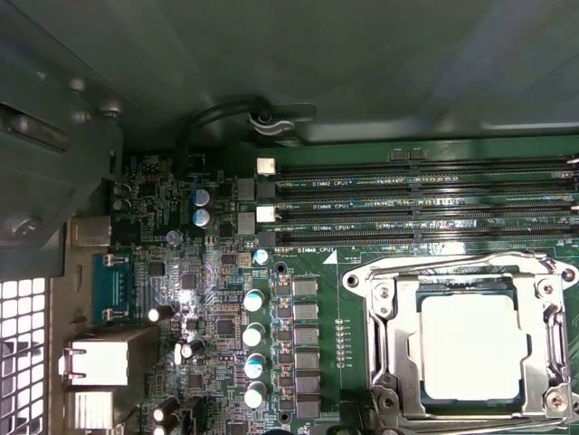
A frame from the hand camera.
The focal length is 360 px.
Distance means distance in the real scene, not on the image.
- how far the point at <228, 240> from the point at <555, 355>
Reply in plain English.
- Somewhere around 149 millimeters.
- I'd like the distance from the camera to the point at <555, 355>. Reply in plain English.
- 149 millimeters.
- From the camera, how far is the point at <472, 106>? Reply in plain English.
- The point at <472, 106> sits about 134 millimeters away.
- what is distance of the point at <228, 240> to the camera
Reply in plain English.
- It's roughly 166 millimeters from the lens.
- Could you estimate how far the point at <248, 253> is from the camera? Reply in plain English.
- Estimated at 162 millimeters.
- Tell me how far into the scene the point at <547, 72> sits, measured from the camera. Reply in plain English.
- 109 millimeters from the camera.
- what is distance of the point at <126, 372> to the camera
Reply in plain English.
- Somewhere near 136 millimeters.
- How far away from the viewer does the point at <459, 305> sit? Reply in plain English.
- Its depth is about 151 millimeters.
